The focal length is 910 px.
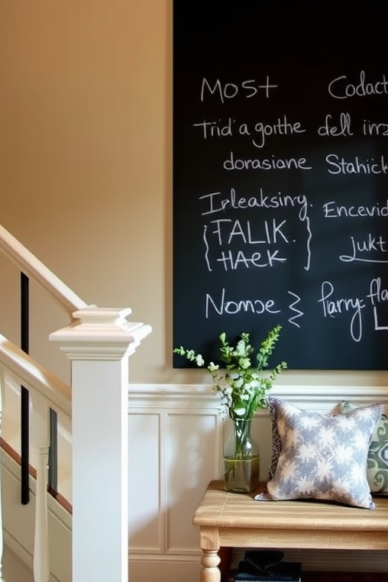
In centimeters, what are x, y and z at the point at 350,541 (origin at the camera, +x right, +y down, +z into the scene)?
(53, 85, 312)

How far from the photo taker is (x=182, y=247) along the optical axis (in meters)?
3.59

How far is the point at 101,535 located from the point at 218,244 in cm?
143

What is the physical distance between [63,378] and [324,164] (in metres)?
1.37

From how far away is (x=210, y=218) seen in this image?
357 centimetres

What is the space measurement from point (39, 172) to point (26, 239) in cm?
27

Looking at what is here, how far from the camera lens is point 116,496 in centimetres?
244

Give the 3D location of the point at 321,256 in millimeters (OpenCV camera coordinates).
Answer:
(492, -134, 3510)

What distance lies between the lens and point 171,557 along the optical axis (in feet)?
12.1

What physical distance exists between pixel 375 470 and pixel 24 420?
1.27 metres

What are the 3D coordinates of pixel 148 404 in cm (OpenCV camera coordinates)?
(-18, 45, 365)

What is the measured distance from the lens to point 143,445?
367 cm

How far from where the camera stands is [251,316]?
11.7 ft

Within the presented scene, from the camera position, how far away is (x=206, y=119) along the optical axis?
139 inches

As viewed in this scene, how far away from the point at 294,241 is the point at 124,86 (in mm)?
909

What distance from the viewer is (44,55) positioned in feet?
12.0

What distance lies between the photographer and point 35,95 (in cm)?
366

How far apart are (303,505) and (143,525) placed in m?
0.77
